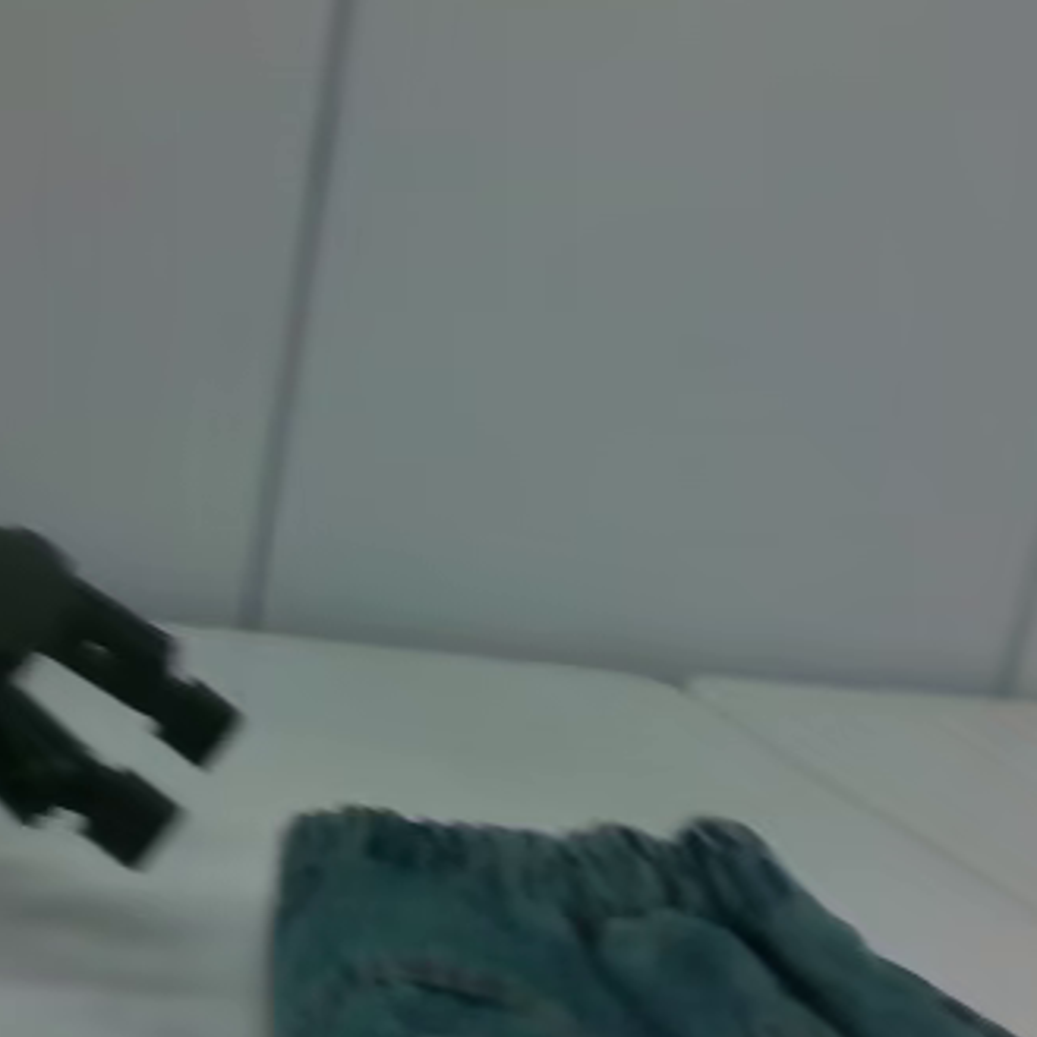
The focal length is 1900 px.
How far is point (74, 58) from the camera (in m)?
0.731
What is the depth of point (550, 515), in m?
0.849
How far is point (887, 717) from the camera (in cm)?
87.1
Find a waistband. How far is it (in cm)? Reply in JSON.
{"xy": [527, 858], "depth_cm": 46.6}
